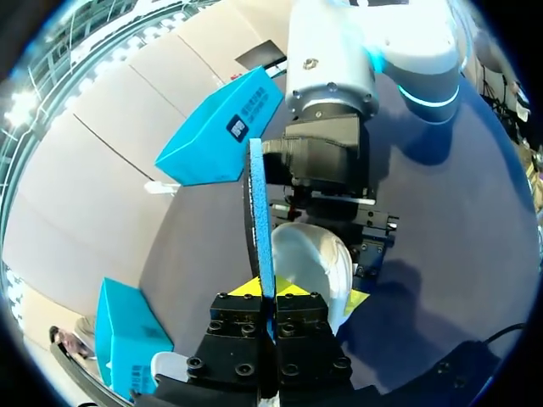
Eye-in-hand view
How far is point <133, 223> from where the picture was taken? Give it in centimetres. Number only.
122.2
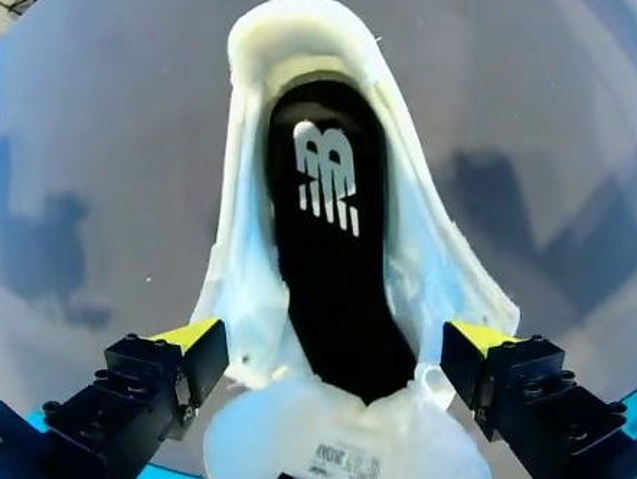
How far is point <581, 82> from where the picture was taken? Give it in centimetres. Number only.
15.9
